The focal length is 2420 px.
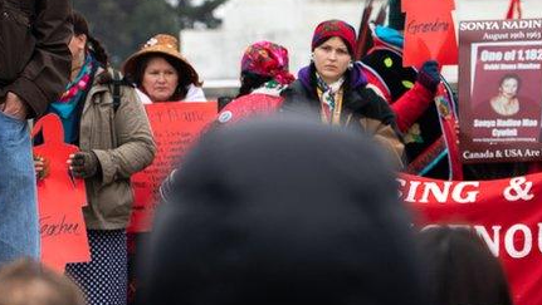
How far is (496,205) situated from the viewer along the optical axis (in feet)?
42.1

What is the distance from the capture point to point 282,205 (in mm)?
3220

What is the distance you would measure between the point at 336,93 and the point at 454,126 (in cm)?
129

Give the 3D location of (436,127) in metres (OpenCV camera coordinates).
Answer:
(1.01, -0.15, 14.76)

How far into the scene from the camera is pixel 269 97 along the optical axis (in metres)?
14.4

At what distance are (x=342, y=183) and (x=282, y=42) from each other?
47.6 m

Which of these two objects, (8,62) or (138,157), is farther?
(138,157)

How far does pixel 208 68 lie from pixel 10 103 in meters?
40.3

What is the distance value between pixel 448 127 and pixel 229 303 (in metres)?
11.4

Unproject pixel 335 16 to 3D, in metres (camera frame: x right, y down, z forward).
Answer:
(1.34, -2.83, 50.51)

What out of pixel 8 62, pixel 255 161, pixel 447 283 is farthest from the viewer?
pixel 8 62

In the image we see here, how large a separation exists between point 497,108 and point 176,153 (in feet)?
6.90

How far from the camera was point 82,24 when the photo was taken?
1448 centimetres

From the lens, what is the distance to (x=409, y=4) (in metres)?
16.3

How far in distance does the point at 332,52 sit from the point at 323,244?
1027 cm

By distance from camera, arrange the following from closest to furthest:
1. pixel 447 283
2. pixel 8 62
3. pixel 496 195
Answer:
pixel 447 283, pixel 8 62, pixel 496 195

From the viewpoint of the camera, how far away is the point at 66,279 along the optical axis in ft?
18.2

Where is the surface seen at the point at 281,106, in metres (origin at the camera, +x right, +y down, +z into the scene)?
(0.06, -0.27, 13.85)

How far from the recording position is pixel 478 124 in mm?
14616

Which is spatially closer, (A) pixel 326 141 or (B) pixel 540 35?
(A) pixel 326 141

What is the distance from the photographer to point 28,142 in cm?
1030

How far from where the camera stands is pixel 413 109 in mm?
14558

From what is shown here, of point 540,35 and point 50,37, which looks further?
point 540,35
